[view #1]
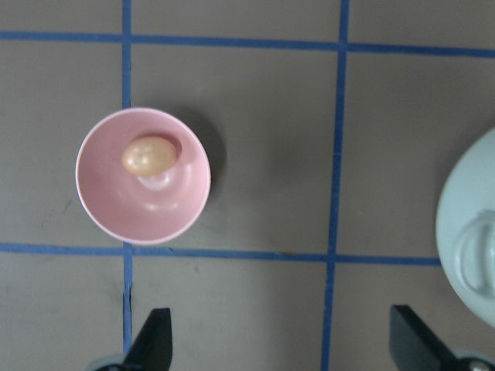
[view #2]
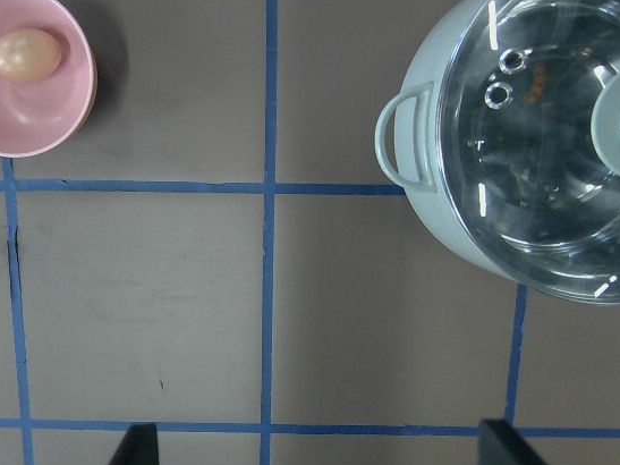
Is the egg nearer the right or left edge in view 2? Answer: left
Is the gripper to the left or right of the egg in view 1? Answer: right
